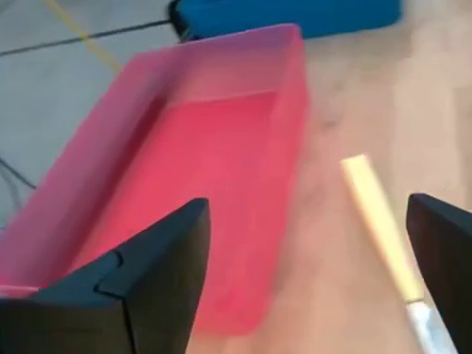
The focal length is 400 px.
<question>Where is the cream-handled knife seen at x=377, y=214 vertically relative to where my hand is pointing, in the wrist camera image? (in centimeters) Reply in plain English.</question>
<answer>According to the wrist camera, the cream-handled knife seen at x=377, y=214 sits relative to the claw's center line at 7.7 centimetres down.</answer>
<question>The cream-handled knife seen at x=377, y=214: left or right of the hand? Reply in plain English.</question>
<answer>To line up with the cream-handled knife seen at x=377, y=214, the gripper must shift right.</answer>
<question>How far is the cream-handled knife seen at x=377, y=214 beyond where the jaws currently end, along the gripper axis? (in centimeters) Reply in plain English.</question>
<answer>The cream-handled knife seen at x=377, y=214 lies ahead of the gripper tips, along the gripper axis, by 12.9 centimetres.</answer>
